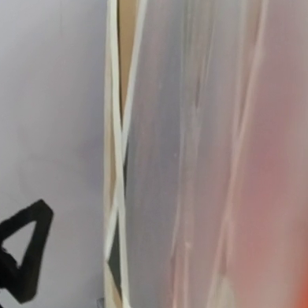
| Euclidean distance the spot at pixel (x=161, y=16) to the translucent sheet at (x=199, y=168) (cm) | 11 |
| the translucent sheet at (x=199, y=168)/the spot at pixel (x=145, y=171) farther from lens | spot at pixel (x=145, y=171) |
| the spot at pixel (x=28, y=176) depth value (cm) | 50 |
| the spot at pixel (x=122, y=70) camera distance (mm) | 351 |
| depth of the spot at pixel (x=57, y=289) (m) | 0.56 |
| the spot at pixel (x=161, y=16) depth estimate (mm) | 251 |
